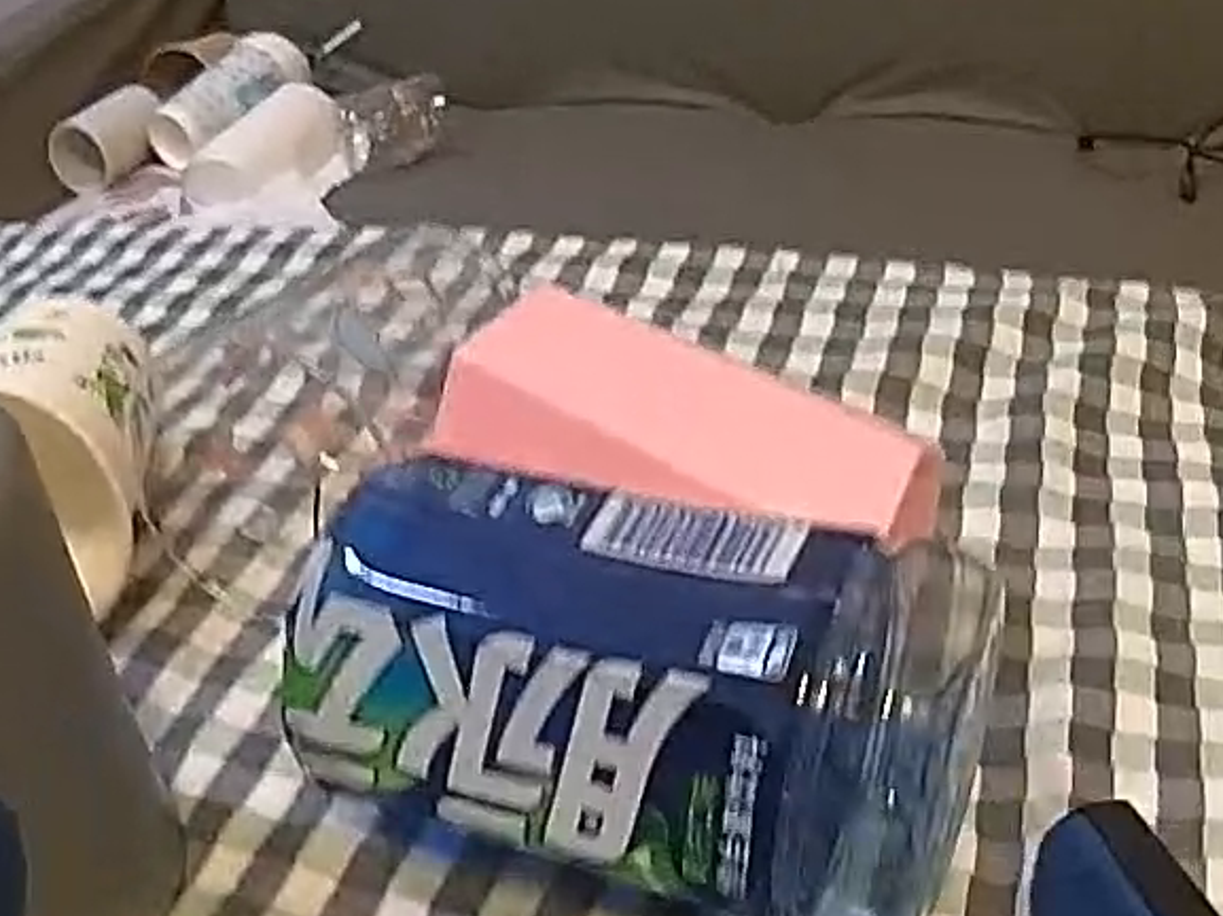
Where the blue bottle is the reference, is the white paper cup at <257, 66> right or left of it in the photo? Answer: left
On the screen, to get to the pink box at <575, 393>, which vertical direction does the blue bottle need to take? Answer: up
To bring the blue bottle over to the white paper cup, does the robot need to move it down or up in the image? Answer: up
If the robot picked up the white paper cup, would it need to carry it left or right to reach the pink box at <575, 393>? Answer: right
So to get the white paper cup to the blue bottle, are we moving it closer to the camera or farther from the camera? Answer: closer
Is the blue bottle under 1.5 inches across? Answer: no
Using the pink box at <575, 393> as the baseline, is the white paper cup closer to the camera or farther from it? Answer: farther
